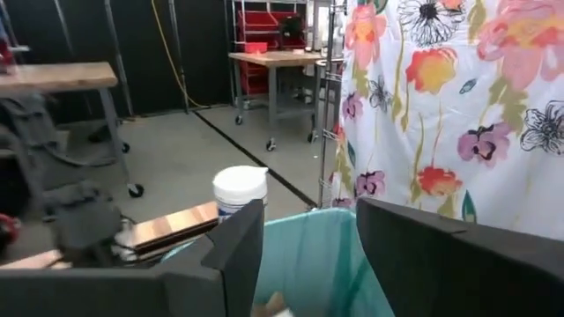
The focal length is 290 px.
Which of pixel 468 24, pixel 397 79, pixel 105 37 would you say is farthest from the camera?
pixel 105 37

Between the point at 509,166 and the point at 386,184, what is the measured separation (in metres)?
0.530

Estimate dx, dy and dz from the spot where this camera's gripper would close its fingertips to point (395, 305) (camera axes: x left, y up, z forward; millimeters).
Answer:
(-21, -22, -31)

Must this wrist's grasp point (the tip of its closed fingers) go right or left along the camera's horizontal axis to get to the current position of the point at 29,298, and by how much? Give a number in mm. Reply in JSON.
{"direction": "left", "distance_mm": 43}

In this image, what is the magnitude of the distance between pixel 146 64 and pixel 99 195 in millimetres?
4387

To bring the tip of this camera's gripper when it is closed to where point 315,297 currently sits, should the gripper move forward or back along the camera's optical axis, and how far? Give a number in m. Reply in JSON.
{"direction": "forward", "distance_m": 0.248}

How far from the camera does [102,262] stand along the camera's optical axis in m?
0.376

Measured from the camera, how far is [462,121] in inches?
39.26

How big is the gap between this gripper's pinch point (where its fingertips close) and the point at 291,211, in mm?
2201

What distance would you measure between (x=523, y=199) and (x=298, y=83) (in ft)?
10.616

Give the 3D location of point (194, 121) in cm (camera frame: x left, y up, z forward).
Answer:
(133.1, 57.5, 428.0)

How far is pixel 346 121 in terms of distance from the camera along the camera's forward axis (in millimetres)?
1507

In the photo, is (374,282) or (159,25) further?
(159,25)

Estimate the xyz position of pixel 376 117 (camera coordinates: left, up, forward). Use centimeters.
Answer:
(-43.7, 19.8, 132.4)

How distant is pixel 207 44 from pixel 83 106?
78.37 inches

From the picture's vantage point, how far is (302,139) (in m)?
3.640

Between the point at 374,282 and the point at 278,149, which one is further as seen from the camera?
the point at 278,149

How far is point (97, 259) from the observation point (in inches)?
14.65

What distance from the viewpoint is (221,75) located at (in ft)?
15.645

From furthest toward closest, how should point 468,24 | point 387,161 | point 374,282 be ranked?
point 387,161
point 468,24
point 374,282

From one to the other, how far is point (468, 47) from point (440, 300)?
1.114 meters

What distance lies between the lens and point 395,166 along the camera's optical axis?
1.299 m

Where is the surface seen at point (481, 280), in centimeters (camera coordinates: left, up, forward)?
(-3.6, -2.2, 5.0)

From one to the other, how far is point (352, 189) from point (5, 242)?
214.2cm

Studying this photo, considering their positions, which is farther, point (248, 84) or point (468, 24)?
point (248, 84)

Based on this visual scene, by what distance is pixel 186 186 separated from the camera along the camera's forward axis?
102.64 inches

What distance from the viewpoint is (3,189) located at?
1987mm
